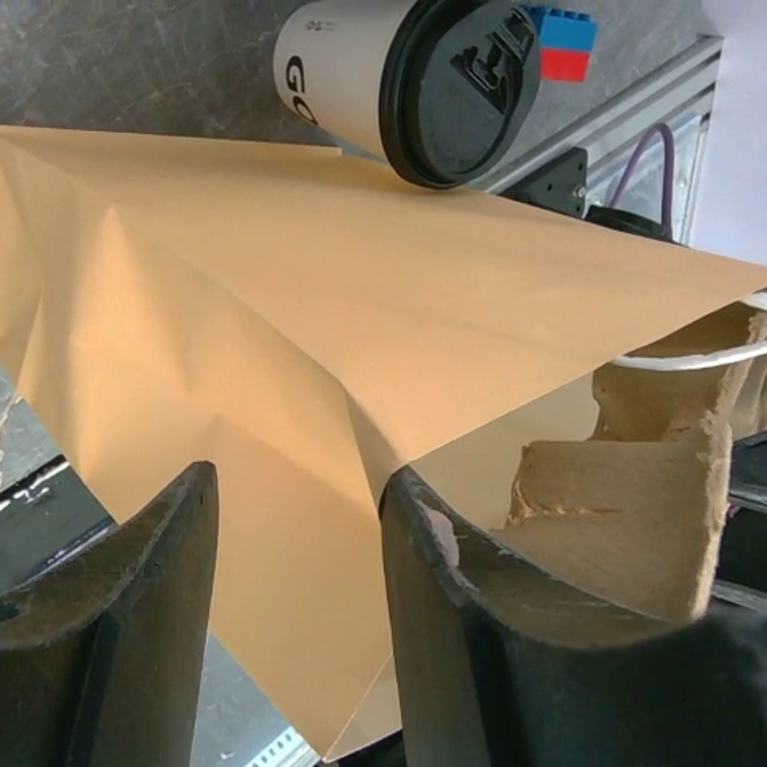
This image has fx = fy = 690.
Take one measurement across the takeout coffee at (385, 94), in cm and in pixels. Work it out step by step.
True size ≈ 13.2 cm
Opposite edges: (280, 94), (534, 94)
Size in pixels = 534 − 280 = 254 px
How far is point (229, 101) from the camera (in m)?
0.368
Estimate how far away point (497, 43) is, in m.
0.304
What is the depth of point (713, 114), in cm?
69.3
